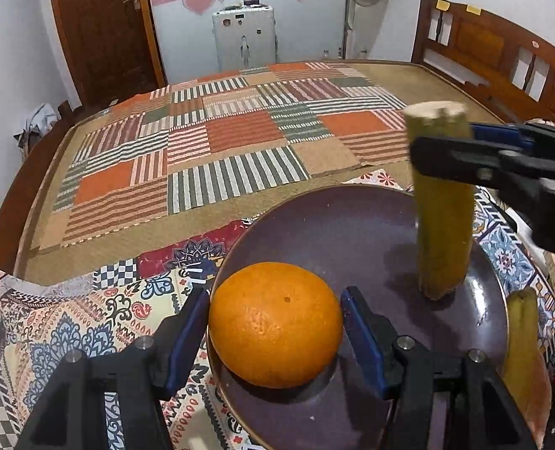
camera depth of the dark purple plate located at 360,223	18 cm
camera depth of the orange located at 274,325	9 cm
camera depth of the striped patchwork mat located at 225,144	60 cm
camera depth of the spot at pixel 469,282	14 cm
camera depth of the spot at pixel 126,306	16 cm
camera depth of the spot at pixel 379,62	112 cm
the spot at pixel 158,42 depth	133 cm
